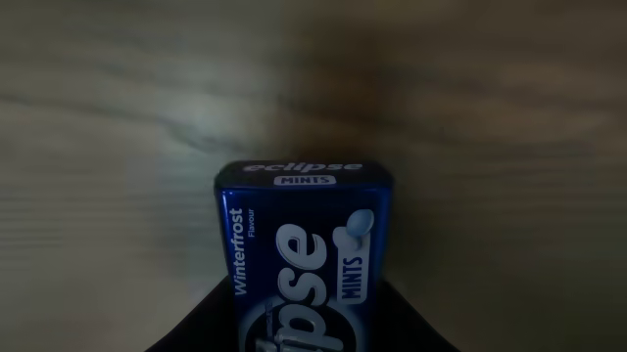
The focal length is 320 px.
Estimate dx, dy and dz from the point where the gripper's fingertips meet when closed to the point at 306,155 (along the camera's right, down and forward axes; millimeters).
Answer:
(-3, -40, 31)

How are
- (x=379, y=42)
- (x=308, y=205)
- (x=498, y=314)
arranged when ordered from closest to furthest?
(x=308, y=205)
(x=379, y=42)
(x=498, y=314)

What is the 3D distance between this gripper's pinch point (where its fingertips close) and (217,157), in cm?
6.2

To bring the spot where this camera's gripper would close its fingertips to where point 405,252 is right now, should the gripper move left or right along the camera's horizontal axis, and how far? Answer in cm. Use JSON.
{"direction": "right", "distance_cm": 4.0}

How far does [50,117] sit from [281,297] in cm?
12.1

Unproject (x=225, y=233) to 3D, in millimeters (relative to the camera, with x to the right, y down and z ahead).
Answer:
(-19, 12, 71)

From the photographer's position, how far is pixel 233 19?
0.394 feet

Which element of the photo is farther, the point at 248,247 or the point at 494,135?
the point at 494,135

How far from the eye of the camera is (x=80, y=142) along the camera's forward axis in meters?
0.128

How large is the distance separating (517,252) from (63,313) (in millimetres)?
202

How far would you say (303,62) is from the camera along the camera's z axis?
0.123 meters

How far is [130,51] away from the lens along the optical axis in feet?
0.399

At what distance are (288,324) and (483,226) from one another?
10.1 cm

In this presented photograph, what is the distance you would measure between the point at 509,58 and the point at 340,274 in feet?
0.366

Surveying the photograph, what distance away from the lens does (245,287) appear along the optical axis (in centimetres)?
7.2

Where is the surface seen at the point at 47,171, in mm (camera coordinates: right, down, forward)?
(-108, -3, 130)

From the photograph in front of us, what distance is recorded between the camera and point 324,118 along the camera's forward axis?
12.7cm

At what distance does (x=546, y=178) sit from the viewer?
13.3 centimetres

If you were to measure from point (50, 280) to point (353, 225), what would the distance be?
0.145 meters

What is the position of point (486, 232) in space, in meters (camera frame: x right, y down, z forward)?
(0.075, 0.023, 0.137)

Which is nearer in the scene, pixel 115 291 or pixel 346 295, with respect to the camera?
pixel 346 295

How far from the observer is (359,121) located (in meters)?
0.128

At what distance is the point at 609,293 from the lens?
0.143 meters

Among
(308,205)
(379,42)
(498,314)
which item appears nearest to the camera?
(308,205)

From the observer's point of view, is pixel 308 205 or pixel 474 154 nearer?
pixel 308 205

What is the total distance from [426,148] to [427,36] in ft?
0.140

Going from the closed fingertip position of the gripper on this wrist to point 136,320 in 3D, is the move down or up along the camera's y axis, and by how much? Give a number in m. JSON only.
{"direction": "down", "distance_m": 0.033}
